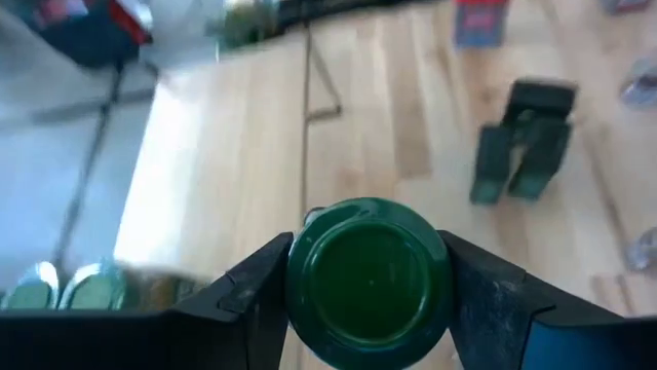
camera to pixel (185, 214) distance pls
A) 0.32 m B) 0.15 m
A
Depth of pixel (260, 188) from the viewer?
A) 0.30 m B) 0.07 m C) 0.04 m D) 0.15 m
A
Can you tell if pixel (218, 95) is more than 0.3 m away from the camera?
A) Yes B) No
A
